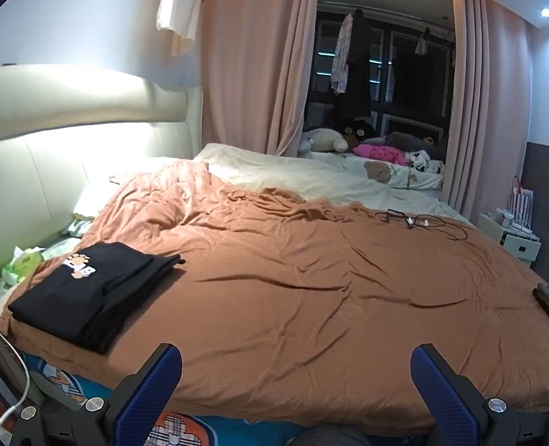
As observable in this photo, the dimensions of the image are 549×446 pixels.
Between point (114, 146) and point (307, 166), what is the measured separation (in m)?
1.011

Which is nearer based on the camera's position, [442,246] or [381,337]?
[381,337]

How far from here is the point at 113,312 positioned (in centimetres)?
39.4

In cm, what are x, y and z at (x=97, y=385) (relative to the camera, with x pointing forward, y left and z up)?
(35.0, 32.1, -26.6)

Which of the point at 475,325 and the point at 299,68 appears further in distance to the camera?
the point at 299,68

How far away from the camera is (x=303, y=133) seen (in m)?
1.919

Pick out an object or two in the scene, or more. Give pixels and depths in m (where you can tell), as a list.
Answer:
- brown duvet (314, 276): 0.645 m
- folded black garment (90, 287): 0.449 m
- cream headboard (58, 141)

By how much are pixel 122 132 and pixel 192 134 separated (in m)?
0.703

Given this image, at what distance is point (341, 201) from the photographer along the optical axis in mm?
1271

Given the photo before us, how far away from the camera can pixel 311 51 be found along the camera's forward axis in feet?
5.194

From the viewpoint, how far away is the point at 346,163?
1.879 meters

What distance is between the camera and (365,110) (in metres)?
2.041

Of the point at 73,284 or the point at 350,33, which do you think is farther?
the point at 350,33

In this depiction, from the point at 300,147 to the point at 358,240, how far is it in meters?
1.111

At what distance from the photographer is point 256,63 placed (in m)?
1.659

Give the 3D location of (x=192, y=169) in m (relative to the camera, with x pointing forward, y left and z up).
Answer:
(1.190, 0.367, 0.247)

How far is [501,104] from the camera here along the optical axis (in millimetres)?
1418

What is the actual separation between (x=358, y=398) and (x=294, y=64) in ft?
5.942
